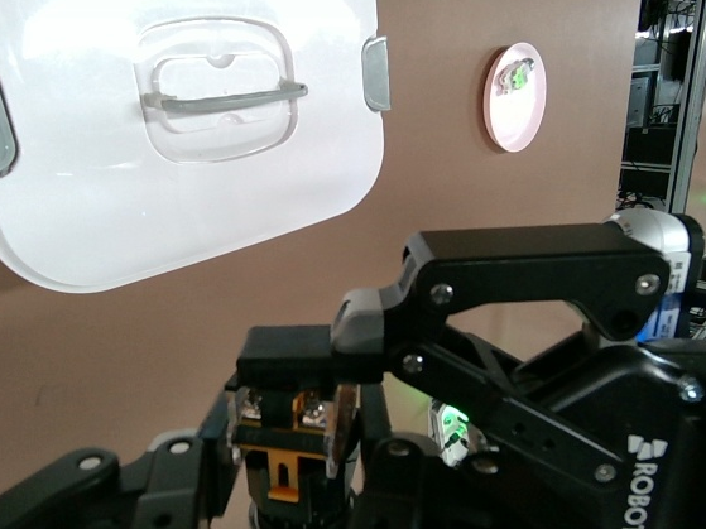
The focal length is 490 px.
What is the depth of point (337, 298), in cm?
67.4
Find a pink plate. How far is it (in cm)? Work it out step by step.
Pixel: (514, 112)
Opposite edges: (515, 44), (515, 150)
Size in pixels = 150 - 44 = 106 px
Real size ~ 17.8 cm
Distance from the camera = focal length * real size / size in pixels = 490 * 17.8 / 106 = 82.3 cm
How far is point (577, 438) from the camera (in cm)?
11.6
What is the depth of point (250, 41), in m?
0.36
